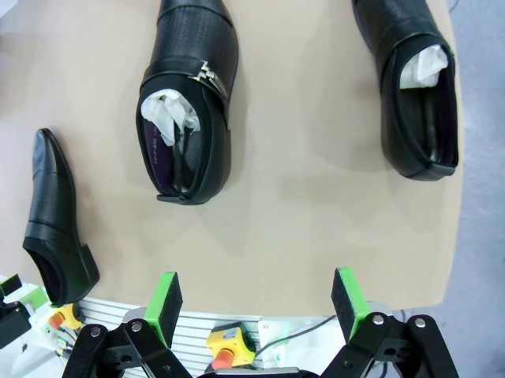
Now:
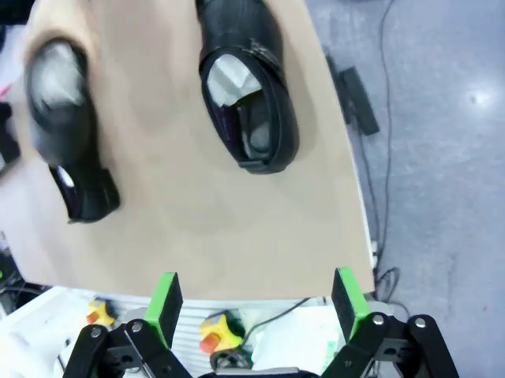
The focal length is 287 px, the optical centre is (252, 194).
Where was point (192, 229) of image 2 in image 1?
[264, 232]
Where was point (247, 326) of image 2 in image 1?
[263, 341]
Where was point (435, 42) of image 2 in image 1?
hidden
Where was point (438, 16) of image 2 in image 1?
hidden
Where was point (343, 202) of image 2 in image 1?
[443, 218]
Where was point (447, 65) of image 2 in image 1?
hidden
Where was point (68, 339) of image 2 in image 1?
[25, 345]
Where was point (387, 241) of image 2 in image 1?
hidden
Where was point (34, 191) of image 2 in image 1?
[6, 155]
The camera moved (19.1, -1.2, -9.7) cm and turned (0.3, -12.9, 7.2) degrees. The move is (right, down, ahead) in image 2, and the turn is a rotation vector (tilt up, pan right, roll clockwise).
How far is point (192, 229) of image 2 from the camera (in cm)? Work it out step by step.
Match in image 1: (264, 232)
Lens distortion: small
Corrected for the turn = (264, 232) rotated by (-0.3, 12.9, -7.2) degrees = (335, 229)
Disparity in x = 335 - 192 = 143 px
Pixels from centre = 335 - 252 = 83 px
Depth = (focal length * move right - pixels from centre * move ahead) / disparity = (287 * 19.1 - 83 * (-9.7)) / 143 = (5481.7 - (-805.1)) / 143 = 6286.8 / 143 = 44.0 cm
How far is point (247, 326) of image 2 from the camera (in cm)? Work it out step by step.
Match in image 1: (263, 341)
Lens distortion: too large to triangulate
Depth by eye ≈ 61.5 cm
